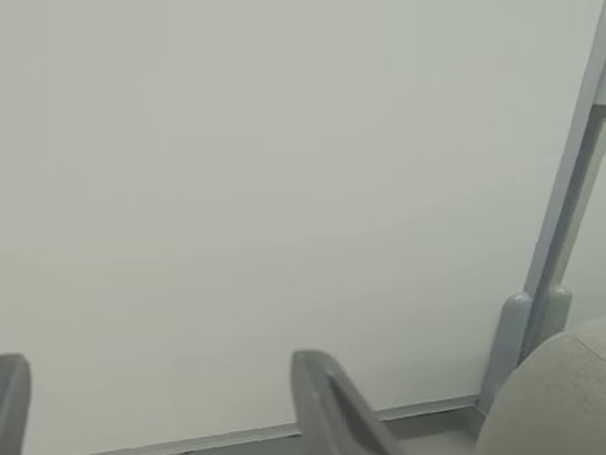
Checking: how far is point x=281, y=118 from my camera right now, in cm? Looks like 72.4 cm.
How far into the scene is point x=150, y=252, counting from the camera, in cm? The depth is 70.3 cm.
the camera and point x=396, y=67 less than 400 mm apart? no
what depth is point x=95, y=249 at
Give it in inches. Depth: 26.5 in.
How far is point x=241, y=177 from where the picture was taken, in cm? Depth: 72.5 cm.
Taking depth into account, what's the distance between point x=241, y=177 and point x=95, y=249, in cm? 17.6 cm
